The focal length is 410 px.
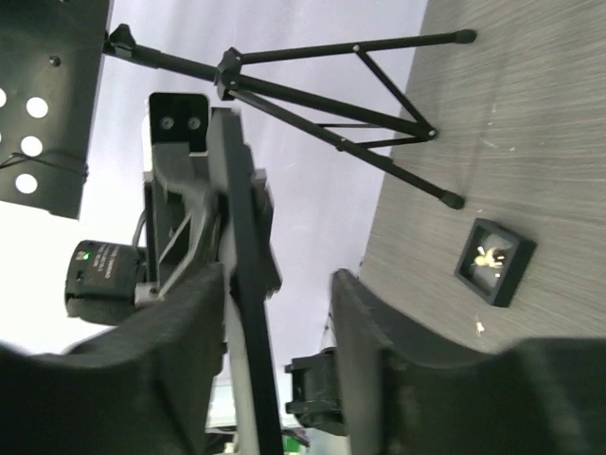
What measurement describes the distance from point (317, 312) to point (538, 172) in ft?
1.771

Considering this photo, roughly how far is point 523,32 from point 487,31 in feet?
0.226

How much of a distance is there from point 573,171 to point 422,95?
0.324 m

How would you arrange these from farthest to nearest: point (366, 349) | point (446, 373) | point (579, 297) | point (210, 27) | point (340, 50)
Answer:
1. point (210, 27)
2. point (340, 50)
3. point (579, 297)
4. point (366, 349)
5. point (446, 373)

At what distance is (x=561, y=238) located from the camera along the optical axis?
0.360m

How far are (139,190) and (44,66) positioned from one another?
1.041 ft

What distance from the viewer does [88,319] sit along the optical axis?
0.300 meters

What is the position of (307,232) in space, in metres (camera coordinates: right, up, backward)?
(0.007, -0.010, -0.804)

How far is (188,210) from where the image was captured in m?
0.199

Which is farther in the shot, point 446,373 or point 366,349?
point 366,349

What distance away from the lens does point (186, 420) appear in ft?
0.298

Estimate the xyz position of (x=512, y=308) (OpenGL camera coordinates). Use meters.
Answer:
(0.199, -0.077, -0.396)

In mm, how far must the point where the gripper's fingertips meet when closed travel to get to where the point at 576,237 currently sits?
309

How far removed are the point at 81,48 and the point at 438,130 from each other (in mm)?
455

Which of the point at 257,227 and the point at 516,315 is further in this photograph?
the point at 516,315

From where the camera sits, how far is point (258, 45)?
0.722 meters

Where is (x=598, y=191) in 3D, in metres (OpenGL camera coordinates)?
(0.237, 0.028, -0.336)

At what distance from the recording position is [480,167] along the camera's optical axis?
1.575 feet

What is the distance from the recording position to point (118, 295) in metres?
0.295

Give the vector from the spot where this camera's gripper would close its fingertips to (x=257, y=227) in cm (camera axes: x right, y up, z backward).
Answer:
(-0.8, 1.7, -0.7)

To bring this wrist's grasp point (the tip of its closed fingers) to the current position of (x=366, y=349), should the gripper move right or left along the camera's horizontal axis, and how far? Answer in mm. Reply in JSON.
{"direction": "right", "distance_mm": 23}

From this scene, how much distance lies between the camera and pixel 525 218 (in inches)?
15.88

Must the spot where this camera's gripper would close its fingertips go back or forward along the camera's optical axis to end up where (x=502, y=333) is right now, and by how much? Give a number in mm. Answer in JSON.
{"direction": "forward", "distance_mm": 253}

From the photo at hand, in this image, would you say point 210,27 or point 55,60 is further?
point 210,27

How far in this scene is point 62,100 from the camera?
0.430 meters

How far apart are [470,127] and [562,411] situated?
0.532 meters

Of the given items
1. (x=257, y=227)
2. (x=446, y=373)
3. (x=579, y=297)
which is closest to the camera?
(x=446, y=373)
